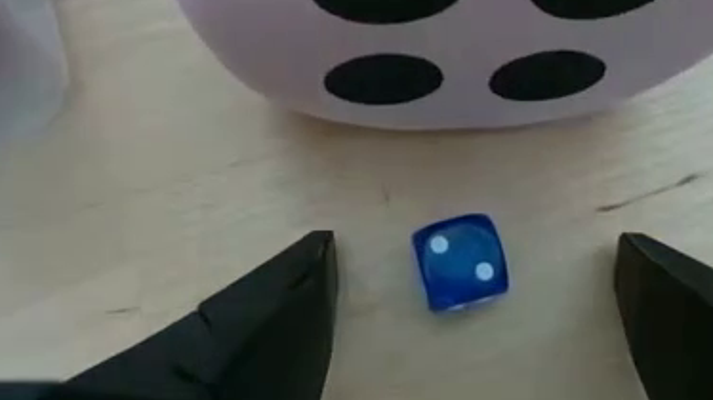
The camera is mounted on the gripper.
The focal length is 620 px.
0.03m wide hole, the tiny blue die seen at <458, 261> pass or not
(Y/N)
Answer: Y.
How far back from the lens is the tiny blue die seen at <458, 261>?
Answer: 0.109m.
